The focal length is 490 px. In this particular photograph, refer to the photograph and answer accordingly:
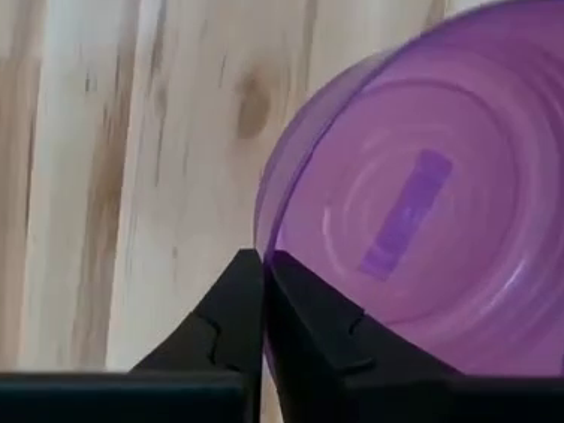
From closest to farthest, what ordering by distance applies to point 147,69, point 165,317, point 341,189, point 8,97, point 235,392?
1. point 235,392
2. point 341,189
3. point 8,97
4. point 147,69
5. point 165,317

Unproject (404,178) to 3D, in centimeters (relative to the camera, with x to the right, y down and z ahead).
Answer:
(3.6, -1.0, 15.1)

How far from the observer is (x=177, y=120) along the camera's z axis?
24.9cm

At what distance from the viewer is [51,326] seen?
0.784 feet

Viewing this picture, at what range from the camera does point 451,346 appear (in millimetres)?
159

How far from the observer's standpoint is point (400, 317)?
157 mm

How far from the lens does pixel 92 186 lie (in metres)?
0.237

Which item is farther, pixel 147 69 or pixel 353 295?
pixel 147 69

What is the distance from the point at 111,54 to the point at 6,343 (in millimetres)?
156

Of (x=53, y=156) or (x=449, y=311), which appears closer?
(x=449, y=311)

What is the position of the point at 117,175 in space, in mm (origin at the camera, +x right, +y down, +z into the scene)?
(-85, -19, 241)

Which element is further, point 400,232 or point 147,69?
point 147,69

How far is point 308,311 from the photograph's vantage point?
77 millimetres

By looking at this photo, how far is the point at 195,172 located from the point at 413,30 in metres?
0.156

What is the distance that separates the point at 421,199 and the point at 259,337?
99mm

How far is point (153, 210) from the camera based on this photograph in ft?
0.823

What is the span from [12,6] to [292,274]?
207 mm

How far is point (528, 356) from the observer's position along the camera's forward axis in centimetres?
15.7

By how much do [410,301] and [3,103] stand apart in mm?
199

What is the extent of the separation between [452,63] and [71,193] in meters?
0.183

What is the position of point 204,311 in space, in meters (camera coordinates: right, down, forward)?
(-0.012, 0.016, 0.075)

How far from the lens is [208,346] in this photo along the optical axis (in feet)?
0.212

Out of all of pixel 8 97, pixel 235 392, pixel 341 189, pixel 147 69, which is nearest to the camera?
pixel 235 392
